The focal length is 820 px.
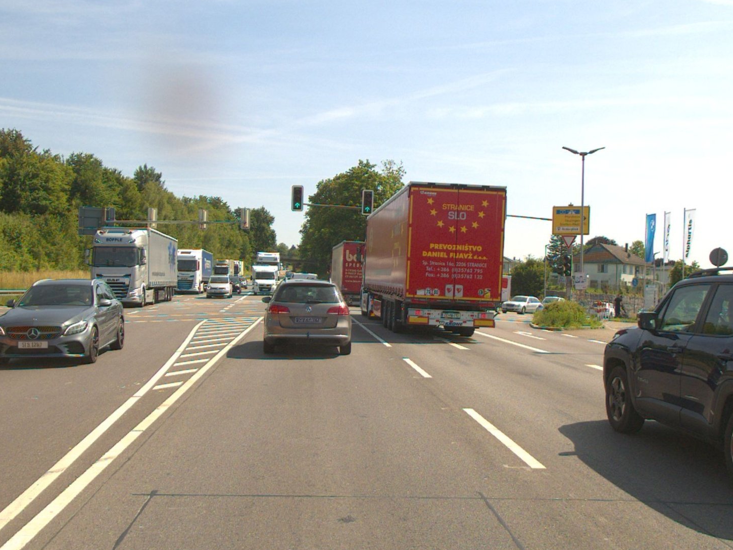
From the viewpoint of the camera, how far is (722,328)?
686cm

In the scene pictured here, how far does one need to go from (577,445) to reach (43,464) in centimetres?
482

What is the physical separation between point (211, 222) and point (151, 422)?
1881 inches

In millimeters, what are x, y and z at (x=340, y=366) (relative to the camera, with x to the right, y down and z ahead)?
(-462, 1527, 14296)

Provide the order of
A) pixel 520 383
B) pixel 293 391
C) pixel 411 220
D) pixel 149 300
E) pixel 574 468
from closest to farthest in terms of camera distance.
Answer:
1. pixel 574 468
2. pixel 293 391
3. pixel 520 383
4. pixel 411 220
5. pixel 149 300

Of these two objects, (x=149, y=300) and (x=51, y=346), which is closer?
(x=51, y=346)

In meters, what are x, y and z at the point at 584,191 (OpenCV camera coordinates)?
(11.34, -4.13, 43.14)

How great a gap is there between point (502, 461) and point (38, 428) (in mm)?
4699

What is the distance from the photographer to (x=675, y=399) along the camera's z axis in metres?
7.48

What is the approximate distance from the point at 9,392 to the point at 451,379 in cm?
642

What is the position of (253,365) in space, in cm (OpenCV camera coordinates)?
(-197, 150, 1411)

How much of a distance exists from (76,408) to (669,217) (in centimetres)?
5971

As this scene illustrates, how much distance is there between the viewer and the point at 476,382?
1235 cm

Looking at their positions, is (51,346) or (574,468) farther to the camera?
(51,346)

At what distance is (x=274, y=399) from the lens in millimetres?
10250

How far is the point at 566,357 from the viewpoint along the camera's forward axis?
17847mm

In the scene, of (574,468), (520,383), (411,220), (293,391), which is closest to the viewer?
(574,468)

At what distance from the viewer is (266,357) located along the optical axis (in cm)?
1572

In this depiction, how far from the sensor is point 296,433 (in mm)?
8076

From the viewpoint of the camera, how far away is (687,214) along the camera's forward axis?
201ft

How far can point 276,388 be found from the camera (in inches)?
449

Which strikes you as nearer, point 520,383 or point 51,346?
point 520,383

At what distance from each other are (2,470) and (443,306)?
19.2 meters
